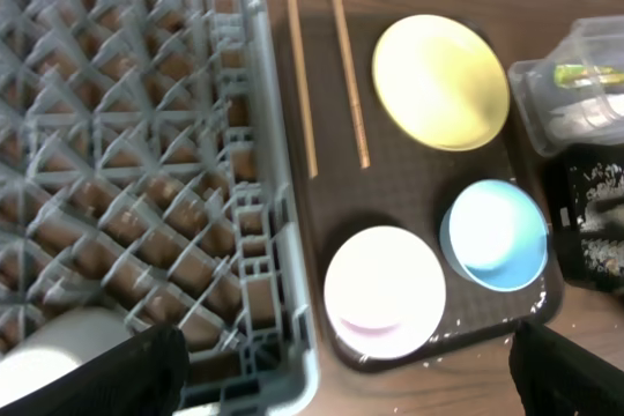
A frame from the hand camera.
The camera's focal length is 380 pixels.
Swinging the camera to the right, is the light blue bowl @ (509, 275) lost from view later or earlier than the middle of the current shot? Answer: later
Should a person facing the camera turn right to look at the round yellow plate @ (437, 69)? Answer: no
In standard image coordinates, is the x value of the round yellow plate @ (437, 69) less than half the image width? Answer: no
